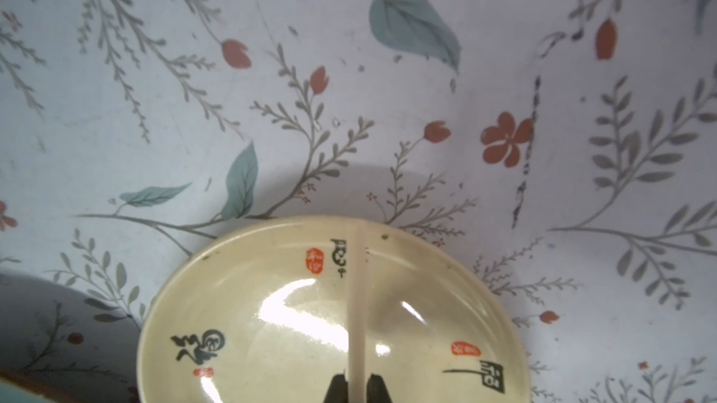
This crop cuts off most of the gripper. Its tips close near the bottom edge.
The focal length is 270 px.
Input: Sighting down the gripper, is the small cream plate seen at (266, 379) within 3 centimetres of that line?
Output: nope
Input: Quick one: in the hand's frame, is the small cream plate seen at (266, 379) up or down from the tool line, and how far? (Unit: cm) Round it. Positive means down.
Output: 2
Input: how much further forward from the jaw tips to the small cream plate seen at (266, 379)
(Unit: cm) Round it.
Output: 2
